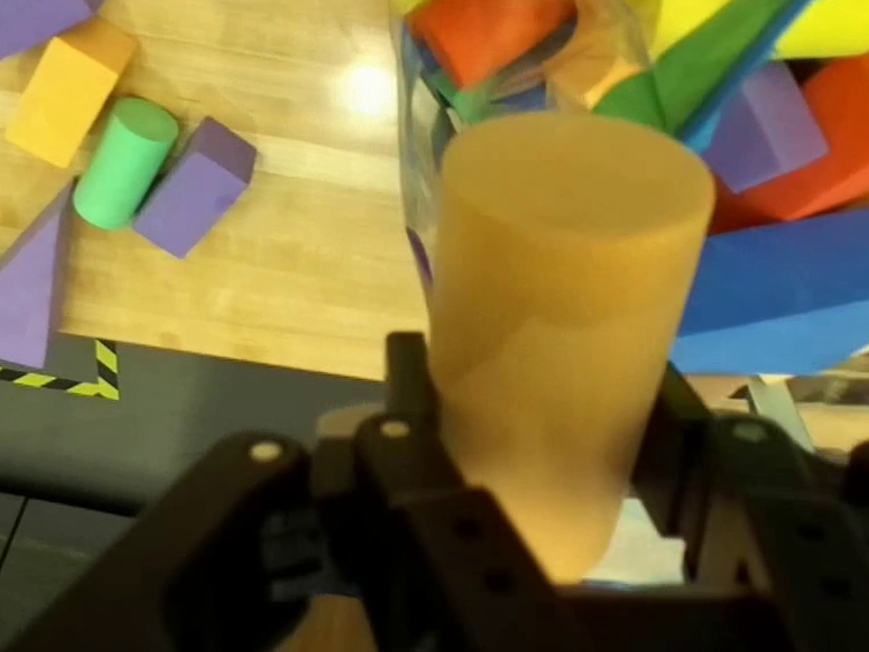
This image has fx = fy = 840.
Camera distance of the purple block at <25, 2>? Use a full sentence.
From the viewpoint of this photo, the purple block at <25, 2> is 412 millimeters away.
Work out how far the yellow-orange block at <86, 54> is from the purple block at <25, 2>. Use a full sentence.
The segment joining the yellow-orange block at <86, 54> and the purple block at <25, 2> has a length of 37 millimeters.
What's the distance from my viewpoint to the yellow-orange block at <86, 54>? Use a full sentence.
The camera is separated from the yellow-orange block at <86, 54> by 434 millimeters.
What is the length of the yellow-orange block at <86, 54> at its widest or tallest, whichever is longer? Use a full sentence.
At full length, the yellow-orange block at <86, 54> measures close to 84 millimeters.
